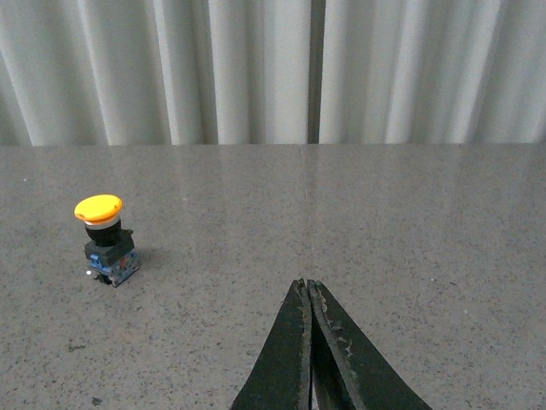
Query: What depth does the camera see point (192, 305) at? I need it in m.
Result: 0.321m.
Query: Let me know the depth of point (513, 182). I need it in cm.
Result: 53.4cm.
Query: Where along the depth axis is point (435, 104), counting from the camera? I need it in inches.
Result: 25.9in.
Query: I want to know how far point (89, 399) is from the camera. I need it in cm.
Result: 24.5cm.
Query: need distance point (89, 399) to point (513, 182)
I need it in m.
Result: 0.563m.
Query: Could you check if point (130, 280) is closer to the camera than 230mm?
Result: No.
